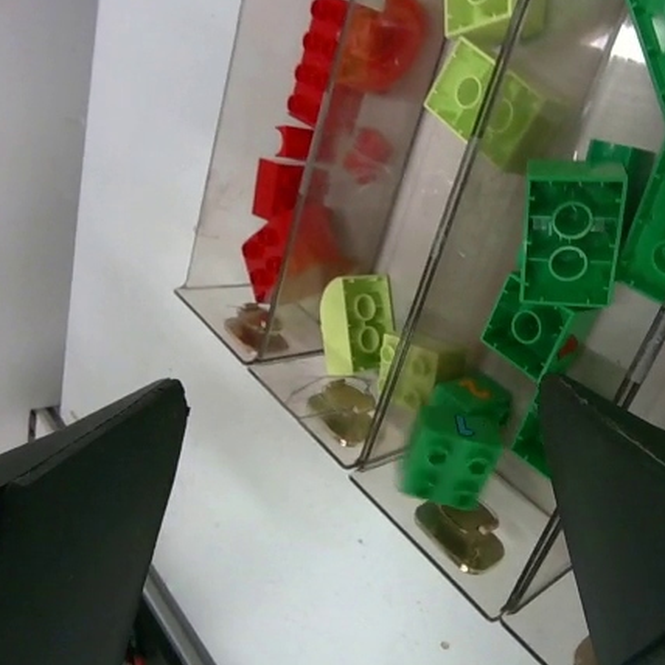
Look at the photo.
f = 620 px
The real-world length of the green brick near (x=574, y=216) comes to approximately 4.9 centimetres.
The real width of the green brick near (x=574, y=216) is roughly 3.1 centimetres.
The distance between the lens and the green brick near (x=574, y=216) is 20.7 centimetres.
